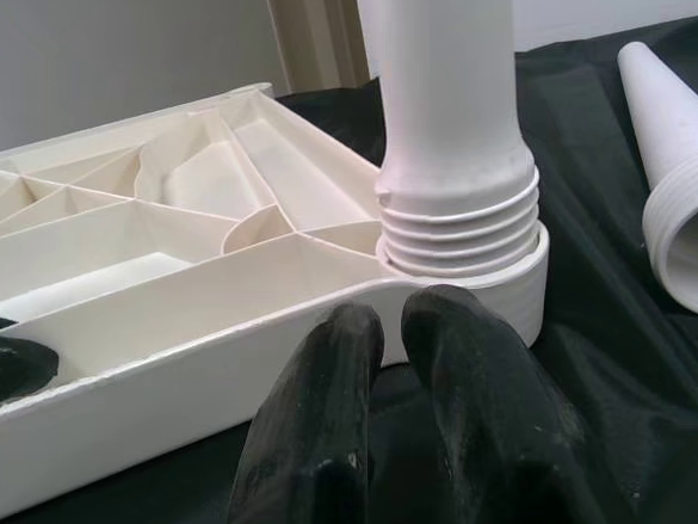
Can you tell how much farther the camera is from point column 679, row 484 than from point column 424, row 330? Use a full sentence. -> Depth-wise, point column 679, row 484 exceeds point column 424, row 330 by 1.3 in.
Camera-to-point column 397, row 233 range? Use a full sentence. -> The image puts point column 397, row 233 at a depth of 5.7 in.
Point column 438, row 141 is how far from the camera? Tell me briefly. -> The scene depth at point column 438, row 141 is 5.2 in.
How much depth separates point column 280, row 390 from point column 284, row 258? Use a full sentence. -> Depth-wise, point column 284, row 258 exceeds point column 280, row 390 by 4.2 in.
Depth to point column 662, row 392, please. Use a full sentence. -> The z-distance from the camera to point column 662, row 392 is 5.8 in.
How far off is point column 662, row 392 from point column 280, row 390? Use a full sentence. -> Point column 280, row 390 and point column 662, row 392 are 5.2 in apart.
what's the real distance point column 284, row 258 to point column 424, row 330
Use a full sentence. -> As the crow flies, point column 284, row 258 to point column 424, row 330 is 3.7 in.
